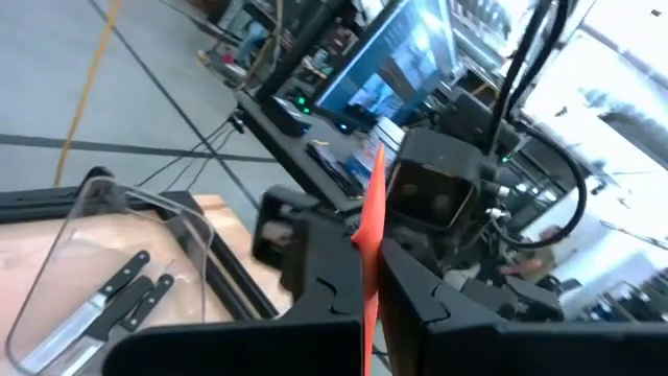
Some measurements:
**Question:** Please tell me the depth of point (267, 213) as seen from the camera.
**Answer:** 21.1 centimeters

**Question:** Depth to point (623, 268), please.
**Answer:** 425.4 centimeters

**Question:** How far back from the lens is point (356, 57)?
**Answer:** 78.0 centimeters

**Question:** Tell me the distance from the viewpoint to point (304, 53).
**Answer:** 96.3 centimeters

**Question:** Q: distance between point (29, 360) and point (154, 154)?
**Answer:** 220.4 centimeters

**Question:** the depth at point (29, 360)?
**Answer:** 32.7 centimeters

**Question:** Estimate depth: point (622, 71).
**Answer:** 348.0 centimeters

